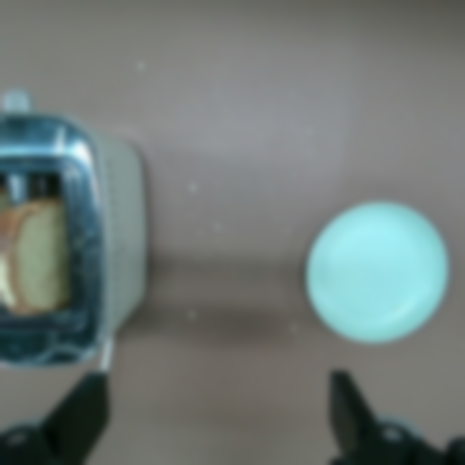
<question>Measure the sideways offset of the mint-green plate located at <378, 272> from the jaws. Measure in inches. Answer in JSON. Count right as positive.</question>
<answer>{"right_in": 8.0}</answer>
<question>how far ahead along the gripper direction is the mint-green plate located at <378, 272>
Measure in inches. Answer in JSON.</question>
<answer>{"value_in": 15.0}</answer>
